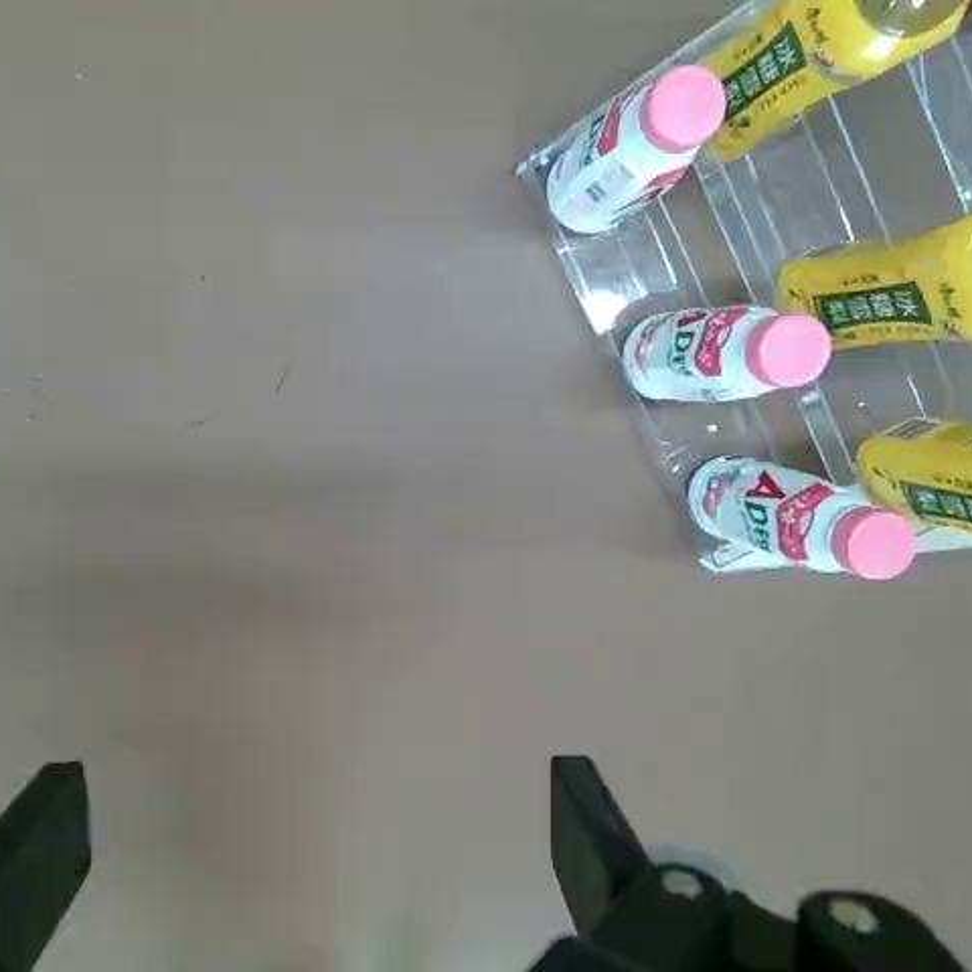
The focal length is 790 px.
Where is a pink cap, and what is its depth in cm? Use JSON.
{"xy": [683, 110], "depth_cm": 40.1}
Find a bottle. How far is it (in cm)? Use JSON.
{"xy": [642, 136], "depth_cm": 41.8}
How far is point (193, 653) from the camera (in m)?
0.649
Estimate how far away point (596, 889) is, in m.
0.109
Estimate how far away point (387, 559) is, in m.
0.637
